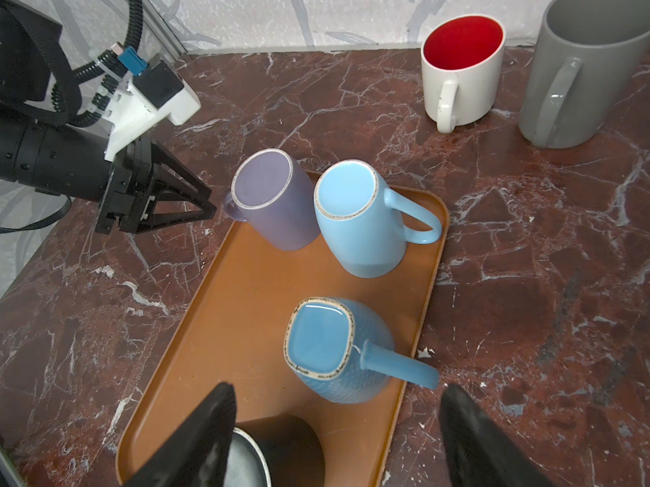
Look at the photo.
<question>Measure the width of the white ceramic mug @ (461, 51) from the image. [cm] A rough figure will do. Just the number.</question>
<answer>8</answer>
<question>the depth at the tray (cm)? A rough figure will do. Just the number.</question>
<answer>34</answer>
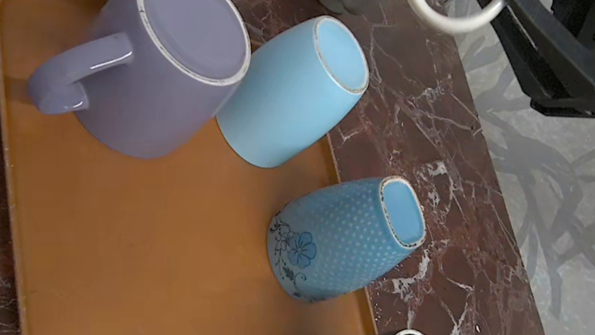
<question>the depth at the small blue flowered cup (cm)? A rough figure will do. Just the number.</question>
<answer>33</answer>
